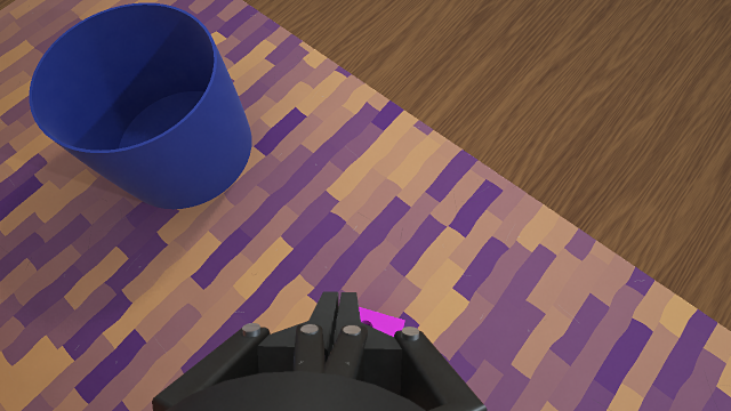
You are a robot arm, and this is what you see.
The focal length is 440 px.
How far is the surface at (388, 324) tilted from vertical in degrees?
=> 90 degrees
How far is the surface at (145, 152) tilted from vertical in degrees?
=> 0 degrees
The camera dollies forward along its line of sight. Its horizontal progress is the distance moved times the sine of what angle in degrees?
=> 23 degrees
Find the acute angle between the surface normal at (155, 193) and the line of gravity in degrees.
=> 87 degrees
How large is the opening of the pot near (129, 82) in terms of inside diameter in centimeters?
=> 16 centimeters
